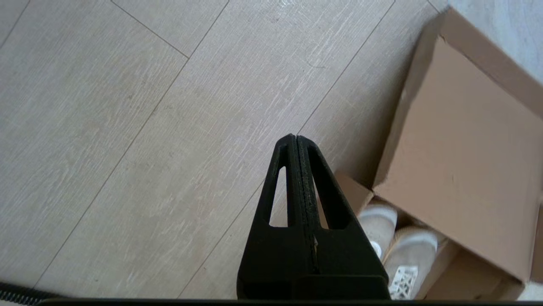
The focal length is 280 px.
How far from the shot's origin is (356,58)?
0.422m

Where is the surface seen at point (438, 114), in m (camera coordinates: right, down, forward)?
(0.228, -0.060, 0.373)

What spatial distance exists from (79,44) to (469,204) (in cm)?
59.2

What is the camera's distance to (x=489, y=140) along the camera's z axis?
0.409 metres

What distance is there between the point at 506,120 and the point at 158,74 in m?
0.532

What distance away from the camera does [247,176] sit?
1.464ft

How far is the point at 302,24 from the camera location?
402 millimetres

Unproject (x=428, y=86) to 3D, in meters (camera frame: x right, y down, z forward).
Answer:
(0.209, -0.095, 0.367)

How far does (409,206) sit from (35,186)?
53.6 centimetres

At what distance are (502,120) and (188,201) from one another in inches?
20.09

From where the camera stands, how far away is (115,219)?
0.436m

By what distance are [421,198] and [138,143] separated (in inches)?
16.06

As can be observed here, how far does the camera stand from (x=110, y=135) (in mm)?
401

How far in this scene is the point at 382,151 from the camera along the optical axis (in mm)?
467

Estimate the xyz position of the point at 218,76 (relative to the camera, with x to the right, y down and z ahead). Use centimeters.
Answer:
(-7.8, -11.8, 40.1)

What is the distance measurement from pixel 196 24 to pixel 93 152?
241 millimetres

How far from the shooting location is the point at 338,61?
0.420 m

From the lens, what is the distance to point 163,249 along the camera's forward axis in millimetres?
461
